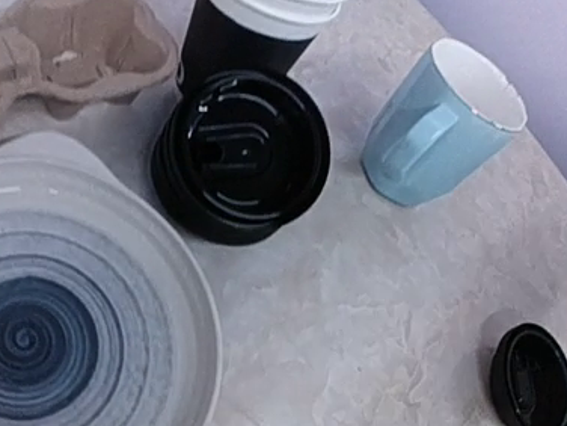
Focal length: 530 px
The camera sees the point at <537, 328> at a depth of 36.1 cm.
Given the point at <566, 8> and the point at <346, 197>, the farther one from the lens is the point at <566, 8>.
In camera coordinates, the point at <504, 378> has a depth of 33.0 cm.
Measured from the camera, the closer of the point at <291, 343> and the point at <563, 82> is the point at <291, 343>.
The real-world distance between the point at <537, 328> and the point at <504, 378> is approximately 5.7 cm.
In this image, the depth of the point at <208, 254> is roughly 30.4 cm.
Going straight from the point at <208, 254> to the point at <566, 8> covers 56.1 cm.
